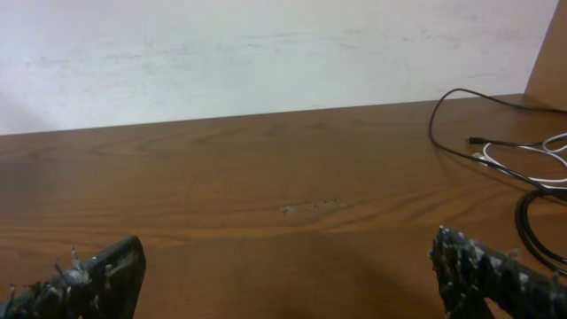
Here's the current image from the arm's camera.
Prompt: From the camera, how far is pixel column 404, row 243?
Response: Approx. 30.4 cm

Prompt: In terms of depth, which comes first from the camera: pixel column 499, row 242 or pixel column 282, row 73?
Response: Pixel column 499, row 242

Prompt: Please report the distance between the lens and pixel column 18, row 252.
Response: Approx. 32.8 cm

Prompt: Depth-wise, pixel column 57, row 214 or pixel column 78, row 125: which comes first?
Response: Pixel column 57, row 214

